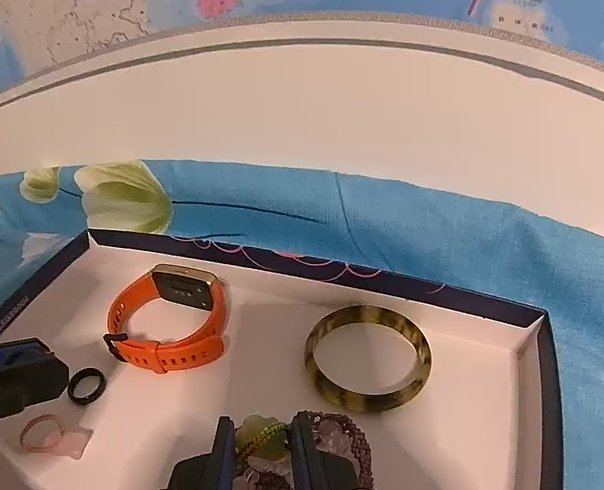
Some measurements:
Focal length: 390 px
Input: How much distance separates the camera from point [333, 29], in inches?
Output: 8.6
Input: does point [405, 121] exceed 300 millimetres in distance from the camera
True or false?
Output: false
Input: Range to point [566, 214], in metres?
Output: 0.215
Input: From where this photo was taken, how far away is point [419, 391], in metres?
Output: 0.160
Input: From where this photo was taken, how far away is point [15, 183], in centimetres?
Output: 38.6
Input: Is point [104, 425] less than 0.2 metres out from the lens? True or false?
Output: true
